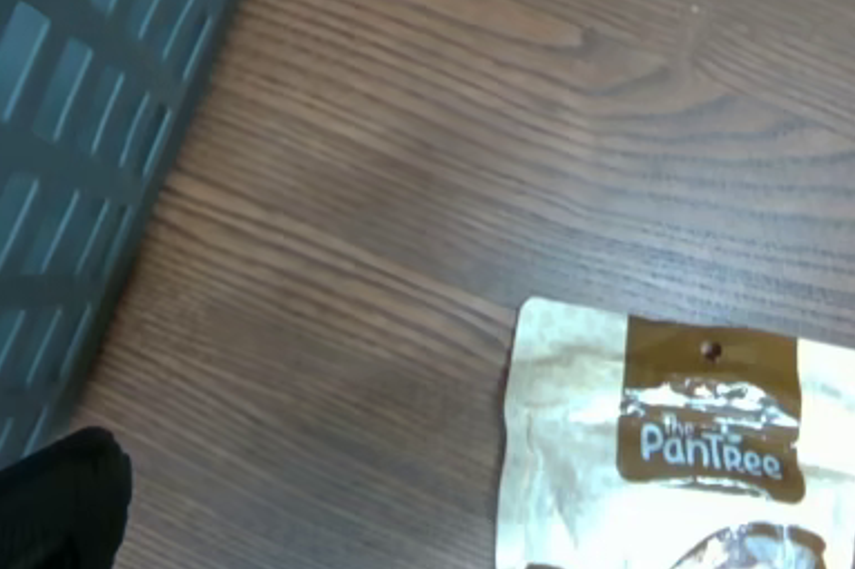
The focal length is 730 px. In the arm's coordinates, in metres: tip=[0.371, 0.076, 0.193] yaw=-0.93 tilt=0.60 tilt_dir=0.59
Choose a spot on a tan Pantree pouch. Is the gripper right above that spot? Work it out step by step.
Tan Pantree pouch: pixel (699, 458)
Where the gripper would land: (476, 370)
Offset right in the image ≈ 0.084 m
Offset up in the image ≈ -0.031 m
Image right, in the arm's axes = (cos(yaw), sin(yaw)) = (cos(-0.93), sin(-0.93)) = (0.598, -0.802)
Image up, in the arm's axes = (-sin(yaw), cos(yaw)) = (0.802, 0.598)
Move = offset right × image right + offset up × image up = 0.084 × (0.598, -0.802) + (-0.031) × (0.802, 0.598) = (0.025, -0.086) m
New position = tip + move = (0.371, 0.076) + (0.025, -0.086) = (0.396, -0.010) m
Length of the move = √(0.025² + (-0.086)²) = 0.090 m
Lined up (within 0.02 m)? 0.090 ≥ 0.02, so no
